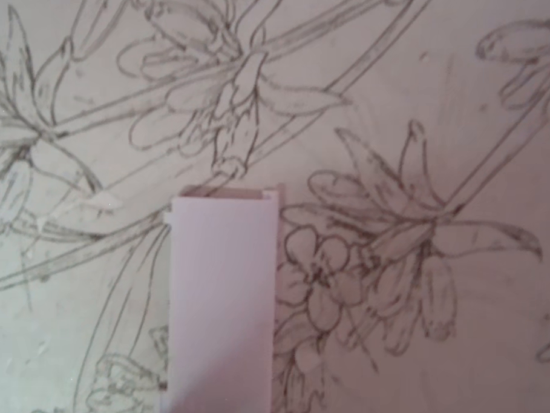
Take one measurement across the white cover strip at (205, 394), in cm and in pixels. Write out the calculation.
True size ≈ 2.5 cm
Endpoints: (164, 393), (271, 396)
Size in pixels = √((271 - 164)² + (396 - 393)²) = 107 px
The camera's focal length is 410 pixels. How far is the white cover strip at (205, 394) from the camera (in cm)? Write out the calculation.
Depth = focal length · true size / size in pixels = 410 · 2.5 / 107 = 9.6 cm
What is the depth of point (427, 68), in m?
0.088
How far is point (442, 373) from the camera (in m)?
0.091
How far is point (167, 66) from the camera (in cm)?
9.5
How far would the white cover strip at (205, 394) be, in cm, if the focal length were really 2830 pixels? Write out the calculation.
Depth = focal length · true size / size in pixels = 2830 · 2.5 / 107 = 66.1 cm
